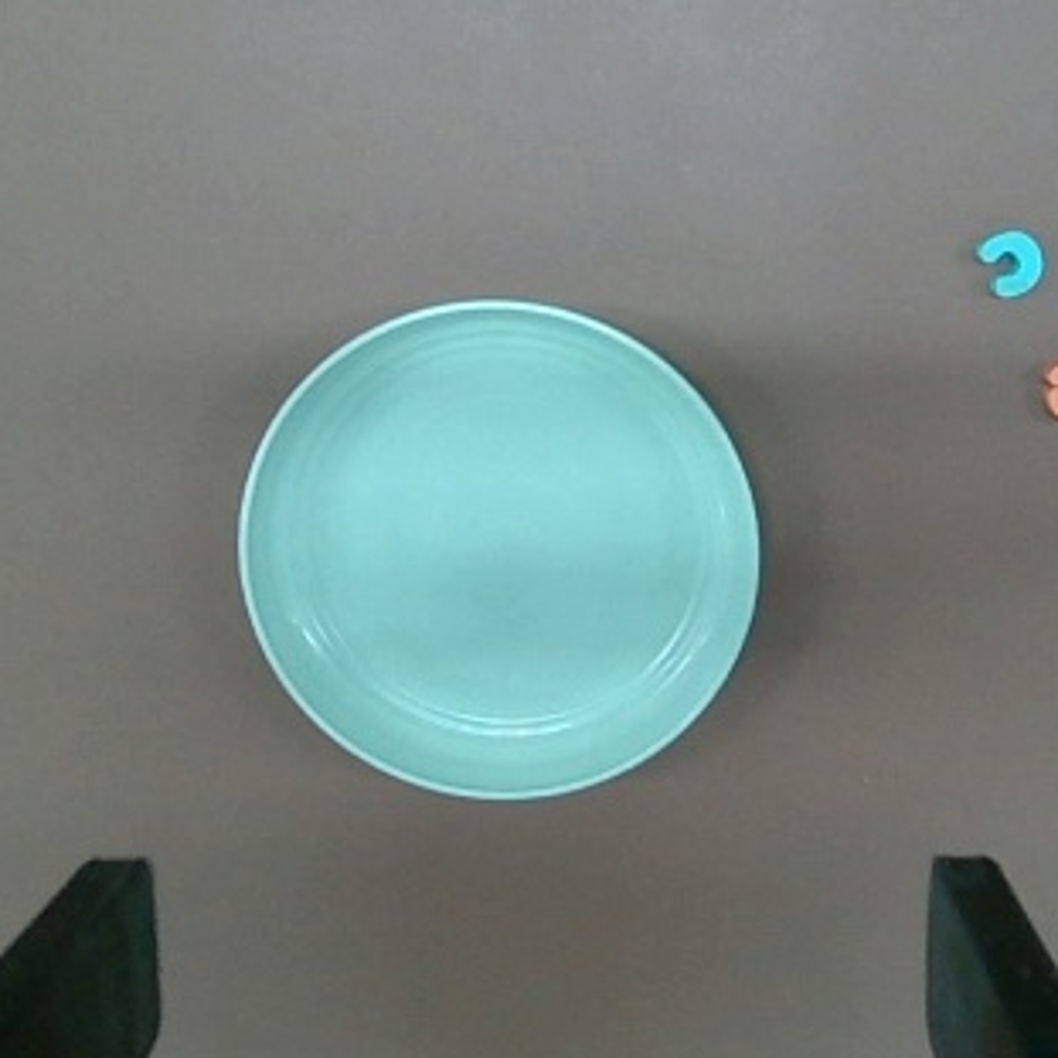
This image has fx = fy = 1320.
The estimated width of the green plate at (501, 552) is 196 mm.
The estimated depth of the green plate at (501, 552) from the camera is 523 mm.
